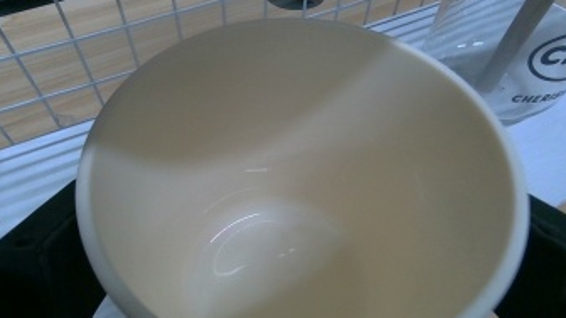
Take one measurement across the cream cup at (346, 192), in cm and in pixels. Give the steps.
Actual span: about 8.1 cm
Opposite edges: (76, 192), (524, 192)
Span in the image = 524 - 76 = 448 px
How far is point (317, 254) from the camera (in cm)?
11.8
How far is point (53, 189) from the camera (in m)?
0.175
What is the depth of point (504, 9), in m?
0.146
